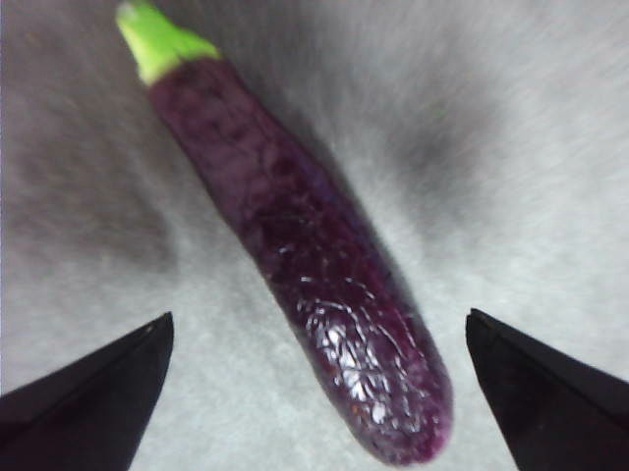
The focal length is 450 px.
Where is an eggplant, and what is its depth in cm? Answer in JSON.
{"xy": [314, 286], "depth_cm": 12.5}
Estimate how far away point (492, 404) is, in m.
0.119
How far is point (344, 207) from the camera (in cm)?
13.2
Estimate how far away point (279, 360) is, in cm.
16.1
